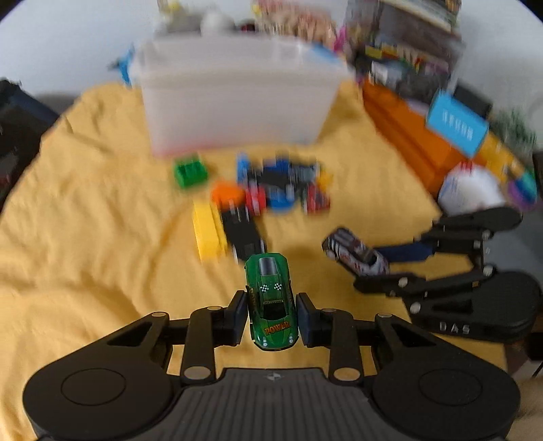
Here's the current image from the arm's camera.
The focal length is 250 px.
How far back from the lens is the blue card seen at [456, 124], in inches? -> 11.4 inches.
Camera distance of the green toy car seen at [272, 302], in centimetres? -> 13.1 centimetres.
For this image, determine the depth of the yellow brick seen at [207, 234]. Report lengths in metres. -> 0.217 metres.
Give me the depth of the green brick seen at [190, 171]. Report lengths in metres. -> 0.275 metres.
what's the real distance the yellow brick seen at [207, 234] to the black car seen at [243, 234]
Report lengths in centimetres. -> 3.1 centimetres.
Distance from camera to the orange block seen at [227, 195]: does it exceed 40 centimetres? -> No.
